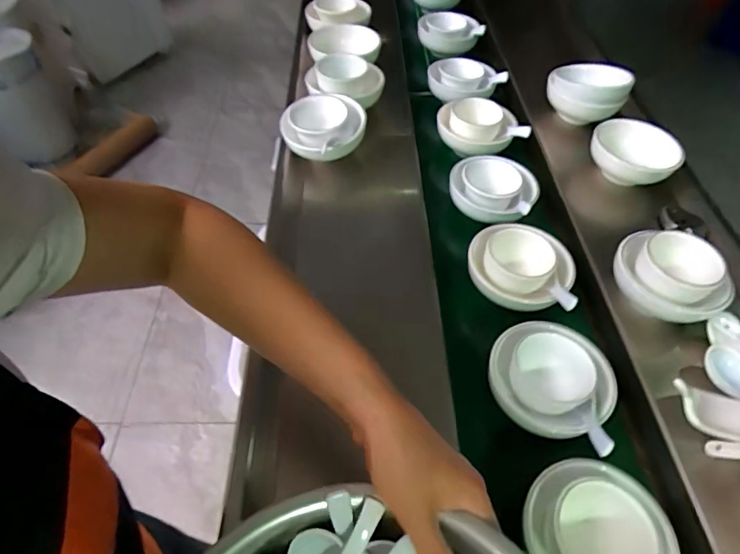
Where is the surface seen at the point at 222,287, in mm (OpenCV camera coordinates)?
(-107, 8, 353)

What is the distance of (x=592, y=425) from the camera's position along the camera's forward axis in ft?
1.403

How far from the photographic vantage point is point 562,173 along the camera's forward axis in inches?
29.57

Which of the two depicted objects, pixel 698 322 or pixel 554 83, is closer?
pixel 698 322

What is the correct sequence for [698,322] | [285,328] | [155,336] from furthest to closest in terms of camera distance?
[155,336] > [698,322] > [285,328]

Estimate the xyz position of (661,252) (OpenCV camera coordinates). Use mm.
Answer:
(314, -27, 525)

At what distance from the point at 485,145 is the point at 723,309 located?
1.202ft

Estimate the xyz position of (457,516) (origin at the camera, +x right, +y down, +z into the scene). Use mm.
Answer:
(54, 147, 299)

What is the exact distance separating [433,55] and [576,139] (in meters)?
0.351

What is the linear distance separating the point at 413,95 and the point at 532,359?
1.875ft

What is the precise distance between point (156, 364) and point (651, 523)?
1.395 meters

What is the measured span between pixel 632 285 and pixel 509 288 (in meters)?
0.124

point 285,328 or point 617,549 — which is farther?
point 617,549

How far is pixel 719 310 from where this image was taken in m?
0.479

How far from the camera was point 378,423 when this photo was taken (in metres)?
0.293

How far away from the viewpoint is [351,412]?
304mm

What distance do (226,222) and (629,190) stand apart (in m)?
0.560

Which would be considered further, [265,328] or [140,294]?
[140,294]

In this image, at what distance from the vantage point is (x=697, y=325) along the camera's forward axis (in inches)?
19.99

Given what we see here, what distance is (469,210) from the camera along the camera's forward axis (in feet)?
2.067

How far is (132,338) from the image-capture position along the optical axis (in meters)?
1.610

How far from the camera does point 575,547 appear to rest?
15.73 inches

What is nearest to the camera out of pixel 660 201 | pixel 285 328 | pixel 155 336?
pixel 285 328
